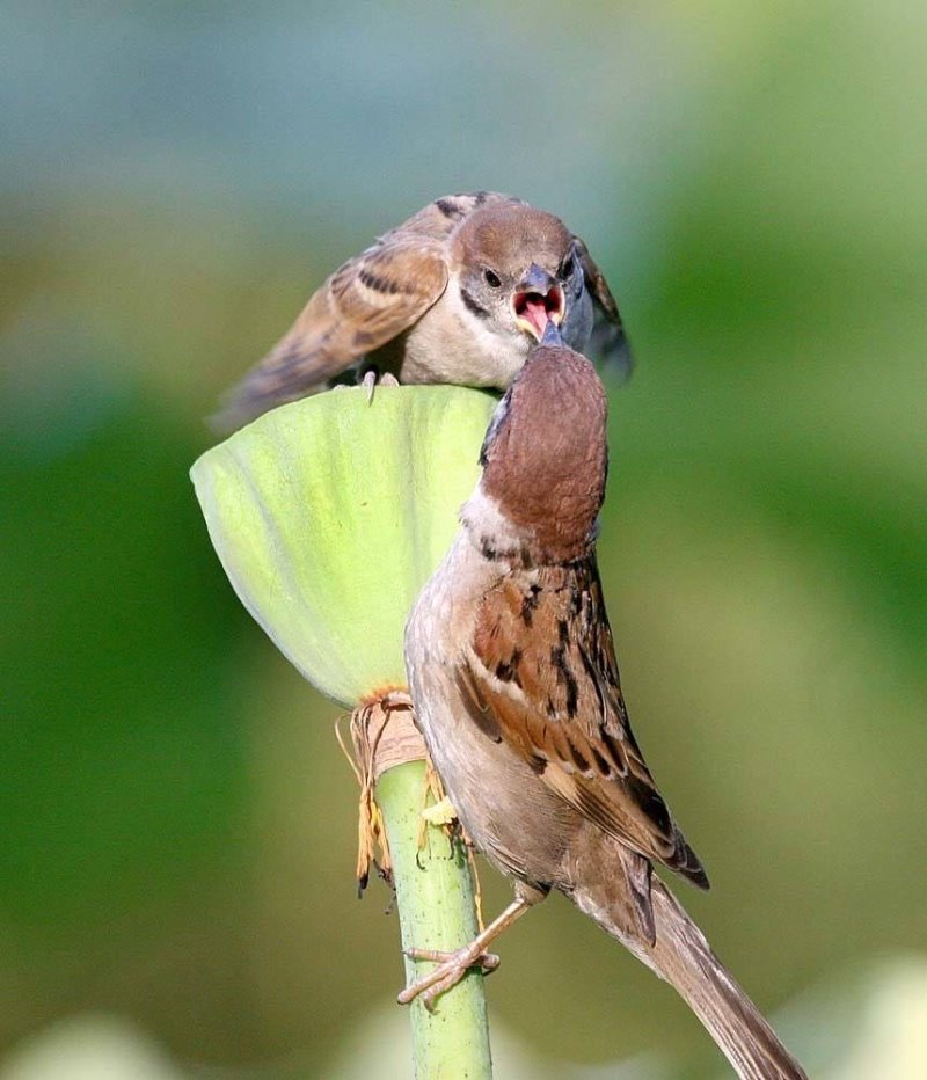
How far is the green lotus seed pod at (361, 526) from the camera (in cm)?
337.4
